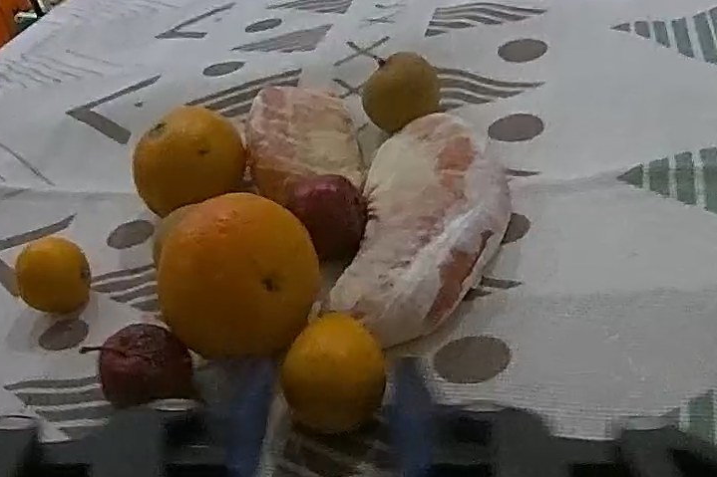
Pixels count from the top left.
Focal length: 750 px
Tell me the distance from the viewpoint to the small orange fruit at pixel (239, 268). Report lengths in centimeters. About 17.8 centimeters from the camera.
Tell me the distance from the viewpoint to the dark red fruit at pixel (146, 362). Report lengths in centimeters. About 18.0 centimeters from the camera.
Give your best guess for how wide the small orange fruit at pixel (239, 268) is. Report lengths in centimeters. I'd say 4.1 centimeters.
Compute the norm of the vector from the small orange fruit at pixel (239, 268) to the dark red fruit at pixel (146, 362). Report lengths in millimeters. approx 35 millimeters
